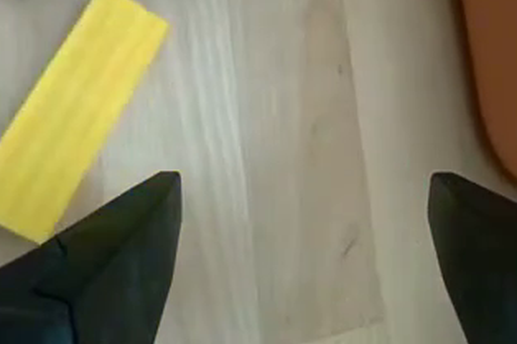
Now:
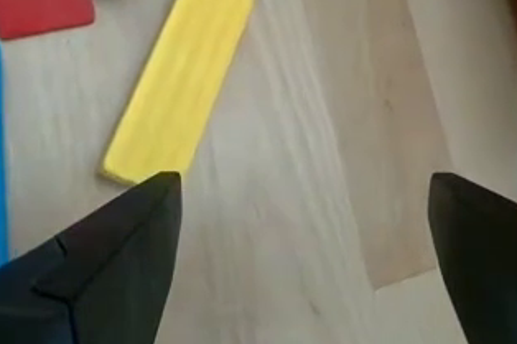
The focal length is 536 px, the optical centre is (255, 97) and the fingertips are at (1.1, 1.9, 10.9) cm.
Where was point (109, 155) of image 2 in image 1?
out of view
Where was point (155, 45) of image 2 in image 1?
[46, 70]
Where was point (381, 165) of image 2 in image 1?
[293, 218]
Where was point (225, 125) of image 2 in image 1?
[121, 160]
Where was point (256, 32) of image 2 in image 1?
[171, 59]
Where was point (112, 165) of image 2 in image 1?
out of view
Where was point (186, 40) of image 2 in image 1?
[83, 68]
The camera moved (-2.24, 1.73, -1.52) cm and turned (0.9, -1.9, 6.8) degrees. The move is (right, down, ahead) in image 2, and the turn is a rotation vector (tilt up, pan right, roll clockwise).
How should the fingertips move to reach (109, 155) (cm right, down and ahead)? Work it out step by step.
Match in image 1: out of view, so can't triangulate
Depth by eye ≈ 15.3 cm
Right of the camera = (x - centre x) · depth / focal length = (109 - 255) · 15.3 / 536 = -4.2 cm
Down from the camera = (y - centre y) · depth / focal length = (155 - 97) · 15.3 / 536 = 1.7 cm
Offset = (right, down, depth) - fingertips = (-4.2, 1.7, 15.3) - (1.1, 1.9, 10.9) = (-5.3, -0.2, 4.4) cm
Between the fingers? no
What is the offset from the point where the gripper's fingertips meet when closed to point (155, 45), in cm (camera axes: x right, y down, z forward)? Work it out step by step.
Match in image 1: (46, 70)
Lens distortion: small
With the camera's turn undone = (46, 70) rotated by (-0.9, 1.9, -6.8) degrees = (65, 102)
Parallax in x = 65 - 155 = -90 px
Pixels from centre = 65 - 255 = -190 px
Depth = (focal length · move right - pixels from centre · move ahead) / parallax = (536 · (-2.24) - (-190) · (-1.52)) / (-90) = (-1200.64 - 288.8) / (-90) = -1489.44 / (-90) = 16.5 cm
Right of the camera = (x - centre x) · depth / focal length = (155 - 255) · 16.5 / 536 = -3.1 cm
Down from the camera = (y - centre y) · depth / focal length = (45 - 97) · 16.5 / 536 = -1.6 cm
Offset = (right, down, depth) - fingertips = (-3.1, -1.6, 16.5) - (1.1, 1.9, 10.9) = (-4.2, -3.5, 5.6) cm
Between the fingers? no
